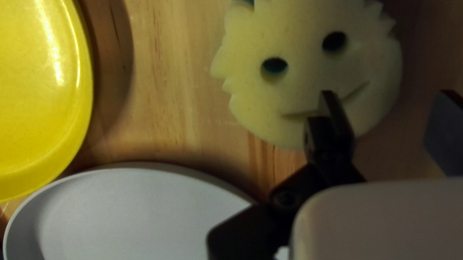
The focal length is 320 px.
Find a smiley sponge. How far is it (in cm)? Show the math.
Pixel: (309, 44)
Edge pixels: (224, 78), (395, 39)
Size in pixels = √((395 - 224)² + (78 - 39)²) = 175 px
Physical size ≈ 9.0 cm
Distance from the camera = focal length × physical size / size in pixels = 320 × 9.0 / 175 = 16.5 cm
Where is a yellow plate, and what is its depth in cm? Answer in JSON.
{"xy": [27, 52], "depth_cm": 20.5}
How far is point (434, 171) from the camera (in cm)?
25.0
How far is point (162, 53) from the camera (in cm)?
20.8
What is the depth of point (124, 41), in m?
0.204
